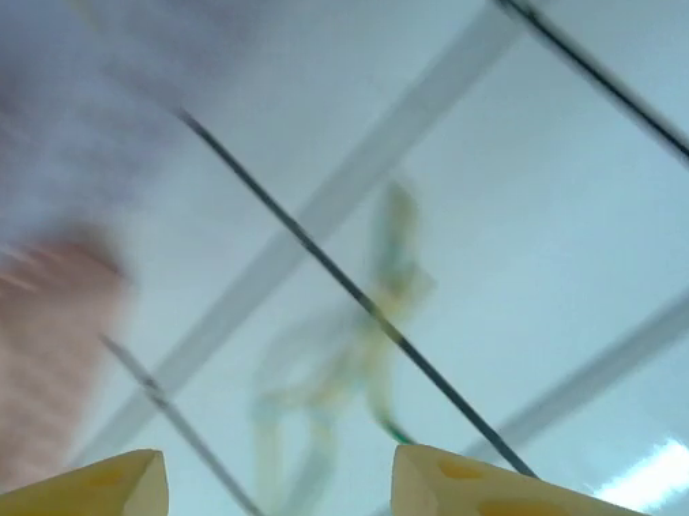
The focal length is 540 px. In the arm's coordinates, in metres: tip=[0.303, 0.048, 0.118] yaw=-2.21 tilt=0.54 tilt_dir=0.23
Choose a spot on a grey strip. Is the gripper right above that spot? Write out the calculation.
Grey strip: pixel (680, 319)
Going straight down, the gripper lands at: (404, 337)
Offset right in the image: about 0.080 m
Offset up in the image: about 0.011 m
Image right, in the arm's axes = (cos(yaw), sin(yaw)) = (cos(-2.21), sin(-2.21)) = (-0.597, -0.803)
Image up, in the arm's axes = (-sin(yaw), cos(yaw)) = (0.803, -0.597)
Move = offset right * image right + offset up * image up = 0.080 * (-0.597, -0.803) + 0.011 * (0.803, -0.597) = (-0.039, -0.071) m
Goal = tip + move = (0.303, 0.048) + (-0.039, -0.071) = (0.264, -0.023) m
Length of the move = sqrt((-0.039)^2 + (-0.071)^2) = 0.081 m
Lined up (within 0.02 m)? 0.081 >= 0.02, so no
